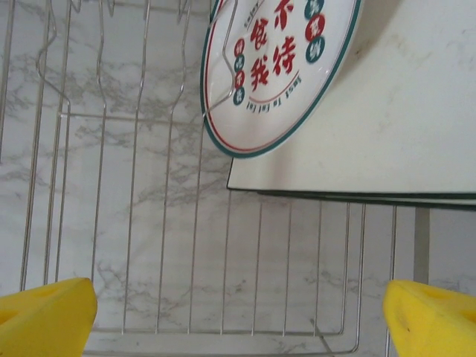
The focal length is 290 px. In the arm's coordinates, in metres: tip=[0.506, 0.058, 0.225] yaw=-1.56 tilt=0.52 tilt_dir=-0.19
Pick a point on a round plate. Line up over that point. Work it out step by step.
Round plate: at (275, 68)
Where the gripper would land: (217, 232)
Error right in the image ≈ 0.037 m
Error up in the image ≈ 0.127 m
Image right, in the arm's axes = (cos(yaw), sin(yaw)) = (cos(-1.56), sin(-1.56)) = (0.011, -1.000)
Image up, in the arm's axes = (-sin(yaw), cos(yaw)) = (1.000, 0.011)
Move = error right × image right + error up × image up = 0.037 × (0.011, -1.000) + 0.127 × (1.000, 0.011) = (0.127, -0.036) m
Target = tip + move = (0.506, 0.058) + (0.127, -0.036) = (0.633, 0.022) m
Distance to move = √(0.127² + (-0.036)²) = 0.132 m
Lined up before moving (within 0.02 m)? 0.132 ≥ 0.02, so no
